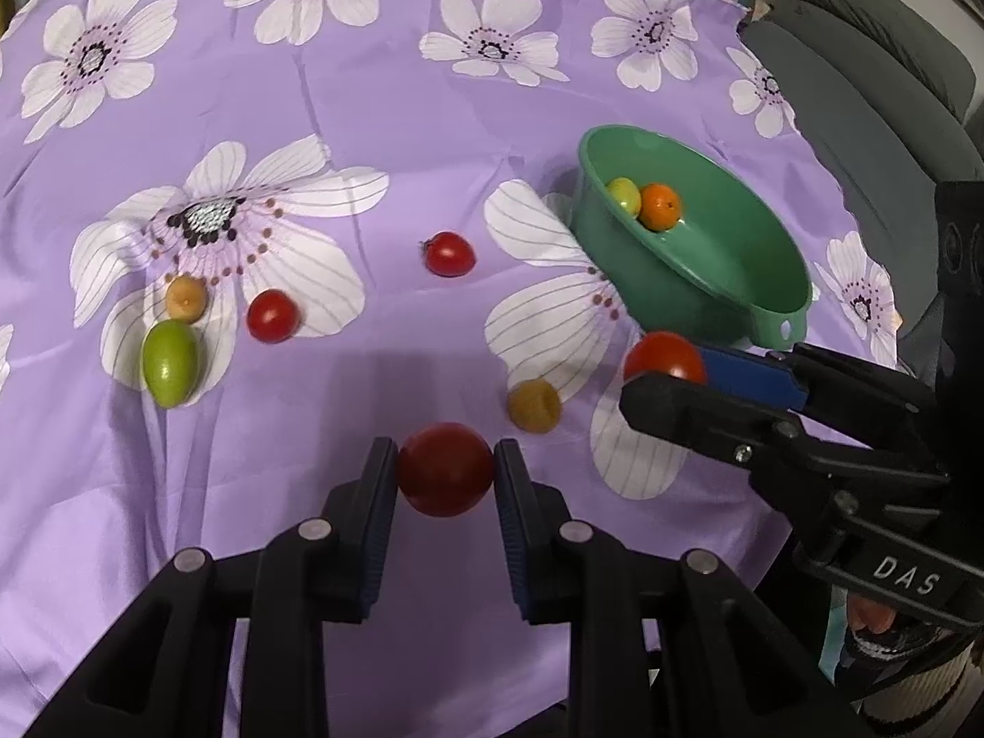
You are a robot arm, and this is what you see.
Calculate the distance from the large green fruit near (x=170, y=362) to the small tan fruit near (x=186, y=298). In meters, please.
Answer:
The distance is about 0.047 m.
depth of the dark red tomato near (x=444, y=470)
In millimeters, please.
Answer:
108 mm.
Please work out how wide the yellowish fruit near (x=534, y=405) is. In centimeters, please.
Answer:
That'd be about 2.8 cm.
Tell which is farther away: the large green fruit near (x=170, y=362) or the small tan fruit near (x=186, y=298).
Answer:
My answer is the small tan fruit.
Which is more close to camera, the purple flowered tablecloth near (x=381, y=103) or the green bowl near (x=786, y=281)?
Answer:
It looks like the green bowl is nearer.
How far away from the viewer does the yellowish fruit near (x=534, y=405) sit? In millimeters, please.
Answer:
I'd say 203 mm.
